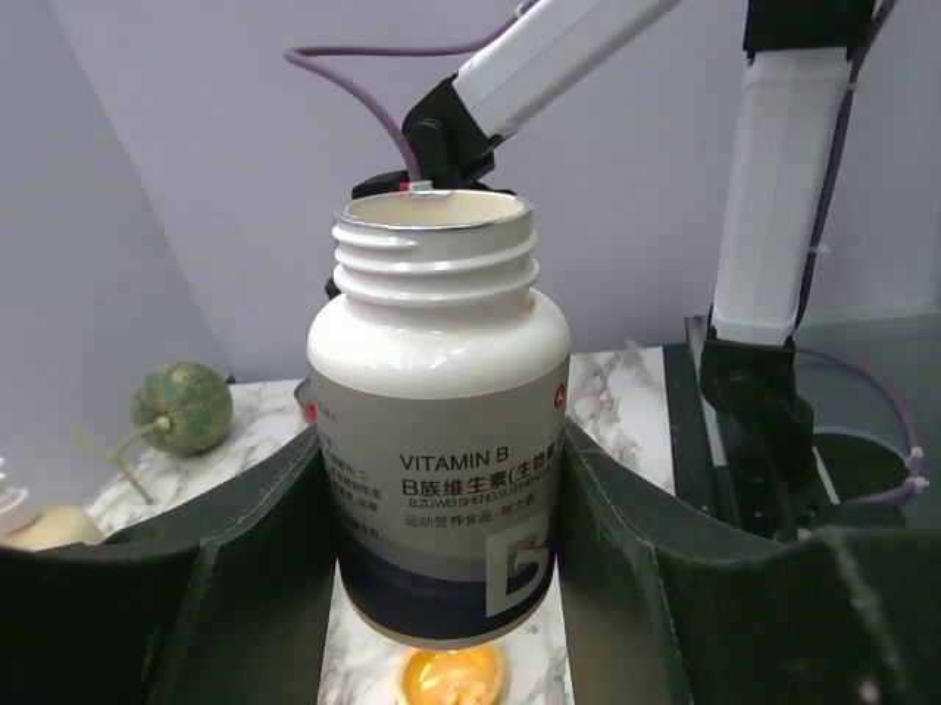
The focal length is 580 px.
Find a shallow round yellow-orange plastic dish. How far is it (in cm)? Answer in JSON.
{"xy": [465, 676], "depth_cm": 39.5}
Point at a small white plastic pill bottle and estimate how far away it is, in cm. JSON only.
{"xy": [438, 351], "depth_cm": 9.1}
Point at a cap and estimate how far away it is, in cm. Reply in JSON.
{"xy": [18, 507], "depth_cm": 45.2}
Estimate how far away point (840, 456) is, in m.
0.501
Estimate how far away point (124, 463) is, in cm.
77.8
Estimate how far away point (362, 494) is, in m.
0.103
